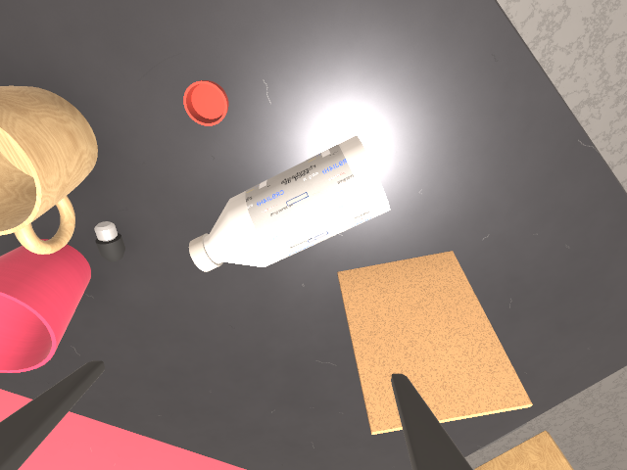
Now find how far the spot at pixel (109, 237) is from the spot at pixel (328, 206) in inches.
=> 7.7 inches
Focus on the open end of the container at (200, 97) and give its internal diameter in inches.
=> 1.1 inches
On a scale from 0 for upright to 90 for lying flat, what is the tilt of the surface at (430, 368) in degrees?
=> 18°
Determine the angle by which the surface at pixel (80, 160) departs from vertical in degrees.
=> 3°
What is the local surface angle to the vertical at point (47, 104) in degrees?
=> 4°
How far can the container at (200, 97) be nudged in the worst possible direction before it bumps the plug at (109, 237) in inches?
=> 4.8 inches
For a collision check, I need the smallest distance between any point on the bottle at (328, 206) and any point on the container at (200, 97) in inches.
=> 2.1 inches
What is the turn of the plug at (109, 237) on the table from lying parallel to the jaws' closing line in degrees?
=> 90°
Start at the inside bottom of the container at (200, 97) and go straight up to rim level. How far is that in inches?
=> 0.5 inches
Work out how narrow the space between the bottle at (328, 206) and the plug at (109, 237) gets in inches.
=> 2.7 inches
